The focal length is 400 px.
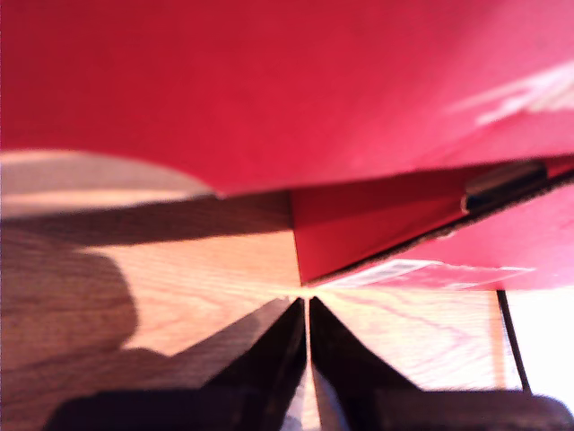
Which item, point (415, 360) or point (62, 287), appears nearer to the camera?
point (62, 287)

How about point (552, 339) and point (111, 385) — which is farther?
point (552, 339)

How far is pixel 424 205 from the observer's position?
0.11m

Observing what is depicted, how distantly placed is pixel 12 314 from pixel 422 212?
10.9 cm

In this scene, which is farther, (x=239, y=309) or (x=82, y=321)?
(x=239, y=309)

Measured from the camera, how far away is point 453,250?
12.7cm

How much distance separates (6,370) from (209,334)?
5.3 centimetres

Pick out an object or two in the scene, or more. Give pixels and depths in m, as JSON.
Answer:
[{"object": "red shoebox", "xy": [359, 225], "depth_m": 0.133}]

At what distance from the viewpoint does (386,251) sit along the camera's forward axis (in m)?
0.12

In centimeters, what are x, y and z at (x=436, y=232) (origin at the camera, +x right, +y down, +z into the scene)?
(3.8, 0.2, 11.1)

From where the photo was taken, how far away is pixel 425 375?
0.593 feet

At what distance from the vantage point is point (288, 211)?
170 millimetres

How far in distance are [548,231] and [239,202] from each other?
0.341 ft

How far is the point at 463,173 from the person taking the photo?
10.3 cm

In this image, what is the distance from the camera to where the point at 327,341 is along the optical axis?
0.10 metres

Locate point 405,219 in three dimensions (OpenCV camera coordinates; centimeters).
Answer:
(3.1, -0.1, 11.8)

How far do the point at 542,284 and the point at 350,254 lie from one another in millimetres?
174

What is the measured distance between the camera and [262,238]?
0.513 feet
